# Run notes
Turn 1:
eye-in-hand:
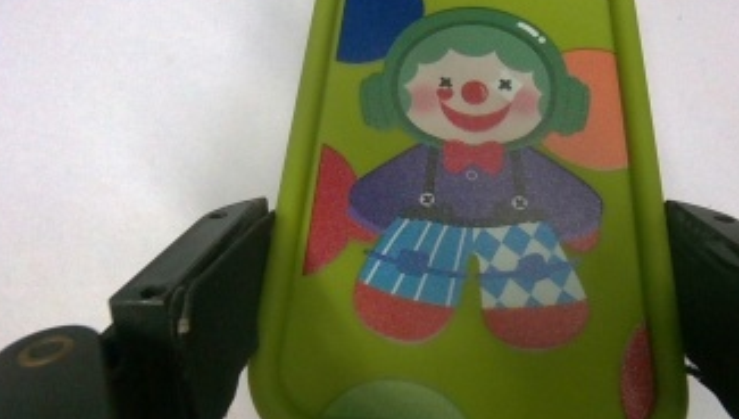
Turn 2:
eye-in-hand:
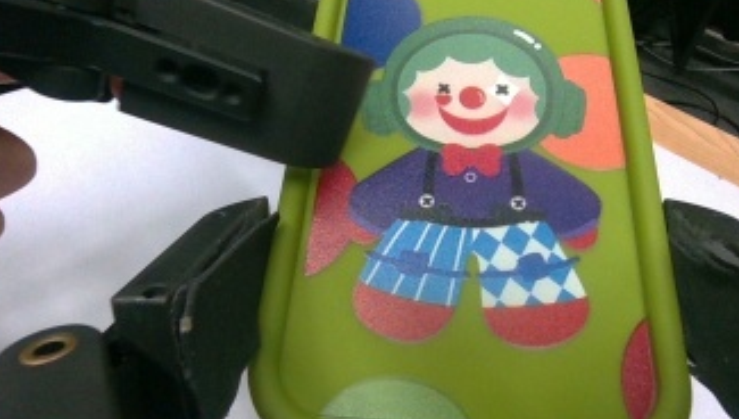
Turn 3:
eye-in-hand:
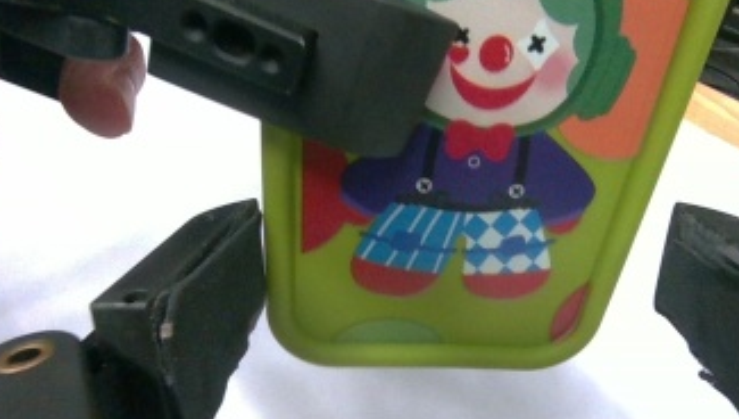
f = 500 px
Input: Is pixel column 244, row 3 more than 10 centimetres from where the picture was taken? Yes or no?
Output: No.
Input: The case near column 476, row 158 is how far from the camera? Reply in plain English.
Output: The camera's distance to the case near column 476, row 158 comes out to 8.9 centimetres.
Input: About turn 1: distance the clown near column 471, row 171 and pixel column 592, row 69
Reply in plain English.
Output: The Euclidean distance from the clown near column 471, row 171 to pixel column 592, row 69 measures 3.2 centimetres.
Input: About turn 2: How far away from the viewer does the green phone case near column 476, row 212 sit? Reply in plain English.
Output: As far as I can tell, the green phone case near column 476, row 212 is 9.6 centimetres from the camera.
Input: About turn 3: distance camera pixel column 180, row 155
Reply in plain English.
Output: The distance between the lens and pixel column 180, row 155 is 31.2 centimetres.
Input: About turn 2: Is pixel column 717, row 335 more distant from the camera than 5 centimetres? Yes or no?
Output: Yes.
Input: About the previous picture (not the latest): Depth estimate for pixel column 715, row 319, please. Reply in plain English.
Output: Pixel column 715, row 319 has a depth from the camera of 7.1 centimetres.
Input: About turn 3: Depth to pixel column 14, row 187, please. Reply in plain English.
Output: The estimated depth of pixel column 14, row 187 from the camera is 29.3 centimetres.
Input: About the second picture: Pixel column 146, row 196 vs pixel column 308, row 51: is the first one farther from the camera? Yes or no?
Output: Yes.
